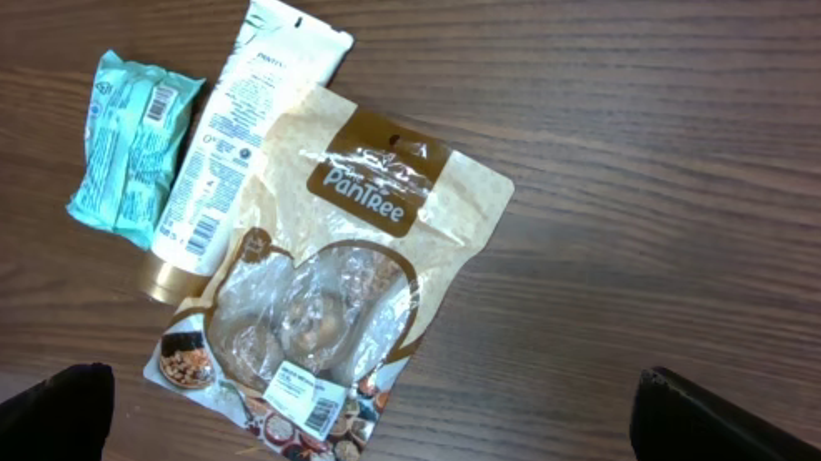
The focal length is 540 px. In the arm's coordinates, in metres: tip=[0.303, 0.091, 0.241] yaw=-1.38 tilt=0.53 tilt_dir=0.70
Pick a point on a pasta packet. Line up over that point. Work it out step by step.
Pasta packet: at (370, 208)
Going straight down, the gripper lands at: (479, 265)
Error right in the image ~ -0.064 m
Error up in the image ~ 0.035 m
Image right, in the arm's axes = (cos(yaw), sin(yaw)) = (cos(-1.38), sin(-1.38)) = (0.190, -0.982)
Image up, in the arm's axes = (-sin(yaw), cos(yaw)) = (0.982, 0.190)
Move = error right * image right + error up * image up = -0.064 * (0.190, -0.982) + 0.035 * (0.982, 0.190) = (0.022, 0.069) m
Target = tip + move = (0.303, 0.091) + (0.022, 0.069) = (0.325, 0.160) m
Distance to move = sqrt(0.022**2 + 0.069**2) = 0.072 m
Lined up before moving (within 0.02 m)? 0.072 >= 0.02, so no
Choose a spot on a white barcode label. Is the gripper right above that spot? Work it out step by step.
White barcode label: at (308, 398)
Going straight down, the gripper lands at: (479, 265)
Error right in the image ~ -0.103 m
Error up in the image ~ -0.085 m
Image right, in the arm's axes = (cos(yaw), sin(yaw)) = (cos(-1.38), sin(-1.38)) = (0.190, -0.982)
Image up, in the arm's axes = (-sin(yaw), cos(yaw)) = (0.982, 0.190)
Move = error right * image right + error up * image up = -0.103 * (0.190, -0.982) + (-0.085) * (0.982, 0.190) = (-0.103, 0.085) m
Target = tip + move = (0.303, 0.091) + (-0.103, 0.085) = (0.200, 0.176) m
Distance to move = sqrt((-0.103)**2 + 0.085**2) = 0.134 m
Lined up (within 0.02 m)? 0.134 >= 0.02, so no
